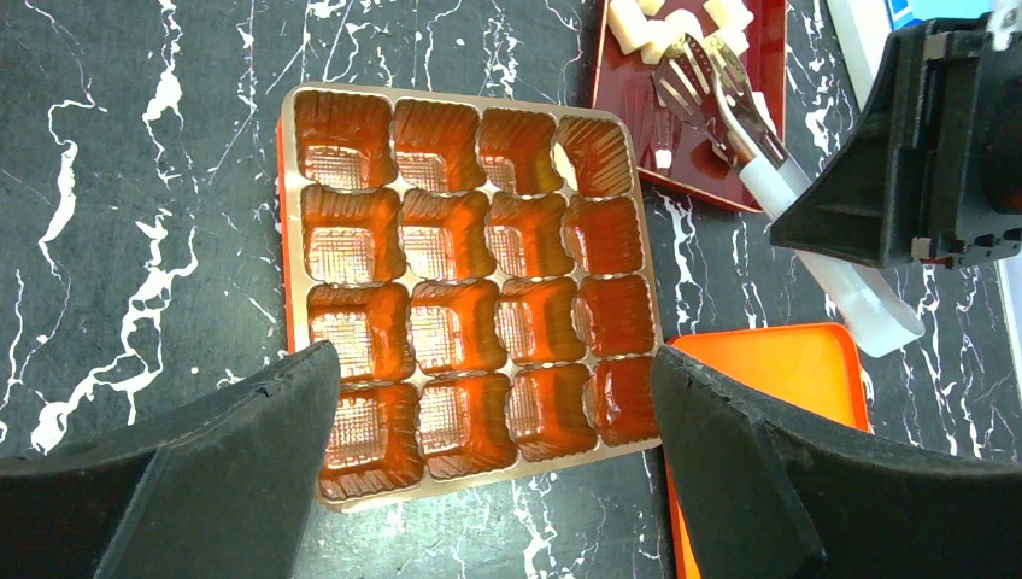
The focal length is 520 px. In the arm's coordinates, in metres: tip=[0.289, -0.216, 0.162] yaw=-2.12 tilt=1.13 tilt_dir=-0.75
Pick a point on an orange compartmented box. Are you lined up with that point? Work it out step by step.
Orange compartmented box: at (470, 268)
Spot straight below the gripper: (421, 372)
Offset right in the image ≈ 0.033 m
Offset up in the image ≈ 0.057 m
Image right, in the arm's axes = (cos(yaw), sin(yaw)) = (cos(-2.12), sin(-2.12)) = (-0.522, -0.853)
Image up, in the arm's axes = (-sin(yaw), cos(yaw)) = (0.853, -0.522)
Move = offset right · image right + offset up · image up = 0.033 · (-0.522, -0.853) + 0.057 · (0.853, -0.522) = (0.031, -0.058) m
New position = tip + move = (0.289, -0.216) + (0.031, -0.058) = (0.320, -0.274) m
Length of the move = √(0.031² + (-0.058)²) = 0.066 m
Lined up (within 0.02 m)? 0.066 ≥ 0.02, so no
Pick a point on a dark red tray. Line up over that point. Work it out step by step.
Dark red tray: at (697, 175)
Spot straight below the gripper: (421, 372)
Offset right in the image ≈ 0.215 m
Offset up in the image ≈ 0.150 m
Image right, in the arm's axes = (cos(yaw), sin(yaw)) = (cos(-2.12), sin(-2.12)) = (-0.522, -0.853)
Image up, in the arm's axes = (-sin(yaw), cos(yaw)) = (0.853, -0.522)
Move = offset right · image right + offset up · image up = 0.215 · (-0.522, -0.853) + 0.150 · (0.853, -0.522) = (0.016, -0.262) m
New position = tip + move = (0.289, -0.216) + (0.016, -0.262) = (0.305, -0.478) m
Length of the move = √(0.016² + (-0.262)²) = 0.262 m
Lined up before moving (within 0.02 m)? 0.262 ≥ 0.02, so no
